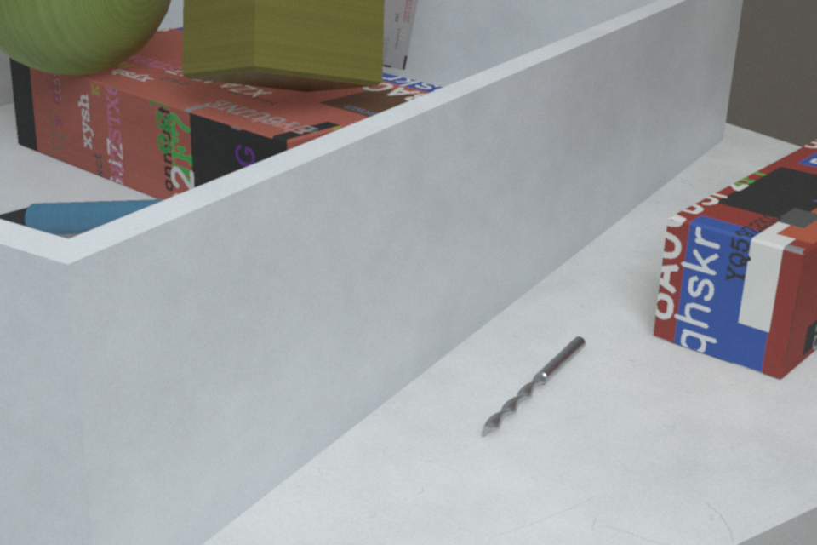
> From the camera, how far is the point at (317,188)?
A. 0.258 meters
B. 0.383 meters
A
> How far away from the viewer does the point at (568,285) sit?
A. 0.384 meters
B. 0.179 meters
A
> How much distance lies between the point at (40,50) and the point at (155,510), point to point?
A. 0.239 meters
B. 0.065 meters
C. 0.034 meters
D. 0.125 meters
A
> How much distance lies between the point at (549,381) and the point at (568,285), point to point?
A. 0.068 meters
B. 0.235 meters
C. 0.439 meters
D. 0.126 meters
A
